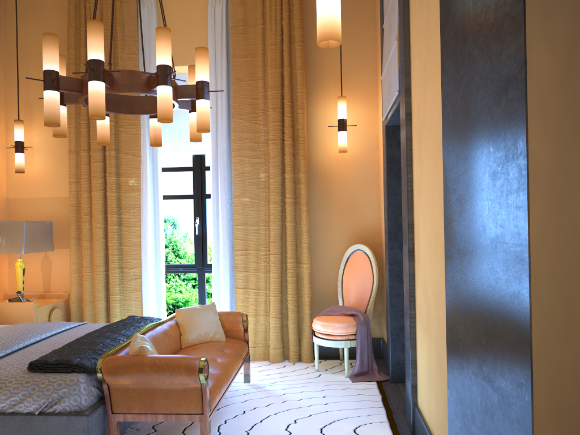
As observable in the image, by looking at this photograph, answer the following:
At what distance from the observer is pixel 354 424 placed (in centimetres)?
333

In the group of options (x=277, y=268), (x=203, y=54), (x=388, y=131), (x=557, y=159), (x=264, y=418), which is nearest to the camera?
(x=557, y=159)

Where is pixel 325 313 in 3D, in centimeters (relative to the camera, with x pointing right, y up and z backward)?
(33, -79, -463)

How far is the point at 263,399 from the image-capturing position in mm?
3859

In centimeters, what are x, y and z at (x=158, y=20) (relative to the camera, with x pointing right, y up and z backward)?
(-136, 214, -518)

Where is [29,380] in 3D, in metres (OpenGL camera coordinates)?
(-1.43, -0.84, -2.76)

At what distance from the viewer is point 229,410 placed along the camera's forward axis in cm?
363

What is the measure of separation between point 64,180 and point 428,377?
420cm

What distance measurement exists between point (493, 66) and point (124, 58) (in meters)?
4.79

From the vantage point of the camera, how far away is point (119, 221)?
16.6 ft

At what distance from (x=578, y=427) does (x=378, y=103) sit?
464 cm

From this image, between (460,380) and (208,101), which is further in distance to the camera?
(208,101)

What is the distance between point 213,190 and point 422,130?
8.89 feet

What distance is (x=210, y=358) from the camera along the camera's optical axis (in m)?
3.60

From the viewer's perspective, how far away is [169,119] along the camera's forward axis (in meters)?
2.87

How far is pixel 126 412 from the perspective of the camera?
9.34 feet

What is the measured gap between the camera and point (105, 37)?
5.02m

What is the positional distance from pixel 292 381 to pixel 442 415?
2014 mm

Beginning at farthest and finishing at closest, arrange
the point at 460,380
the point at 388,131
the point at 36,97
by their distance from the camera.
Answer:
the point at 36,97 > the point at 388,131 > the point at 460,380

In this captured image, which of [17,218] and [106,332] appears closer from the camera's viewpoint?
[106,332]

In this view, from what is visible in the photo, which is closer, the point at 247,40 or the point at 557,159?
the point at 557,159

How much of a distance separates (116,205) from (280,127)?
5.93ft

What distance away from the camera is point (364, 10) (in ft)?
16.5
